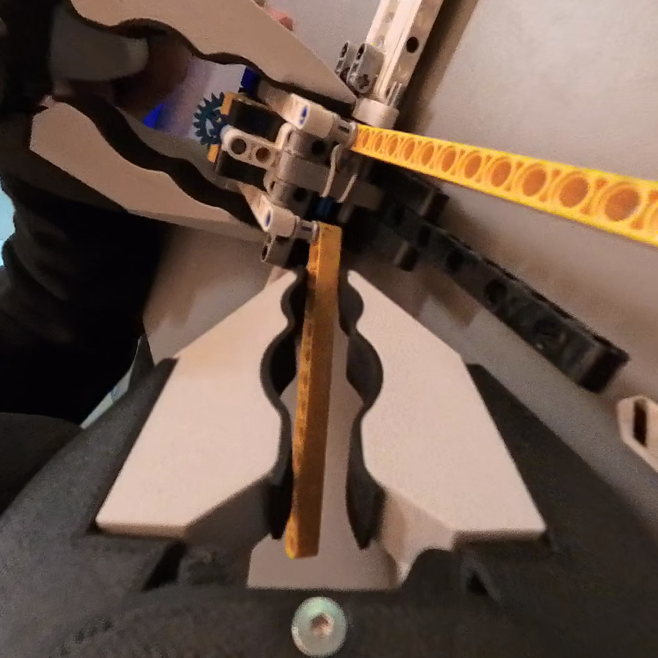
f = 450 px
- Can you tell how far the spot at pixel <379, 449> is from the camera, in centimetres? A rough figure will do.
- 8 centimetres
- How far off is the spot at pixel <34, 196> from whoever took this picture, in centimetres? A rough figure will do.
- 30 centimetres
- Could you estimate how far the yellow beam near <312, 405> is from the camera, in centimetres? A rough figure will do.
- 14 centimetres
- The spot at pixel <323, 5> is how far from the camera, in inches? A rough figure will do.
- 8 inches
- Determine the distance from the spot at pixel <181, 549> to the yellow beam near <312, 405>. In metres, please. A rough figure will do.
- 0.08 metres
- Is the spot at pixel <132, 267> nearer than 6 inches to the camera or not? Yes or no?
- no
